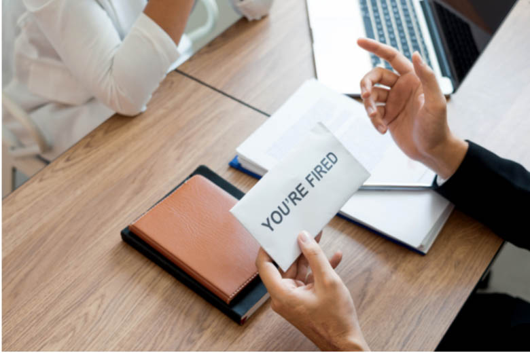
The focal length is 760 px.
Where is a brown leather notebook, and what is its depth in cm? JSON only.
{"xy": [202, 236], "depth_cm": 100.8}
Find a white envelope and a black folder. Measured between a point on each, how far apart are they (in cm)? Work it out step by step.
White envelope: at (299, 195), depth ≈ 93.6 cm
Black folder: at (241, 299), depth ≈ 97.9 cm
Difference in the image plane ≈ 15.4 cm
Depth difference = 97.9 − 93.6 = 4.3 cm
Total distance = √(difference in the image plane² + depth difference²) = √(15.4² + 4.3²) = 16.0 cm
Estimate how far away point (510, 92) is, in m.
1.243
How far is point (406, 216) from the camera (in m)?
1.070
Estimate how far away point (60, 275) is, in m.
1.025
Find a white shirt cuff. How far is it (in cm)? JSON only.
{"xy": [157, 40], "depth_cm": 117.8}
